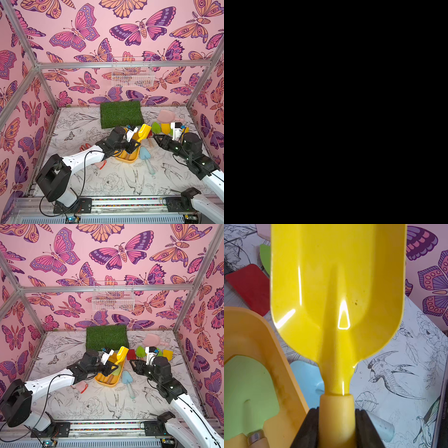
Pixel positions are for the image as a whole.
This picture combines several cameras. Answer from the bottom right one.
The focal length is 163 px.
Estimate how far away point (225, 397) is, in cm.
20.7
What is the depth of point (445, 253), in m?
0.462
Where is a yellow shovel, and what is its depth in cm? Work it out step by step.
Location: (338, 272)
Edges: (276, 328), (397, 329)
Apparent size = √((397 − 276)² + (329 − 328)²) = 121 px
True size ≈ 6.3 cm
Depth = focal length × true size / apparent size = 163 × 6.3 / 121 = 8.5 cm
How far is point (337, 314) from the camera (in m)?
0.093
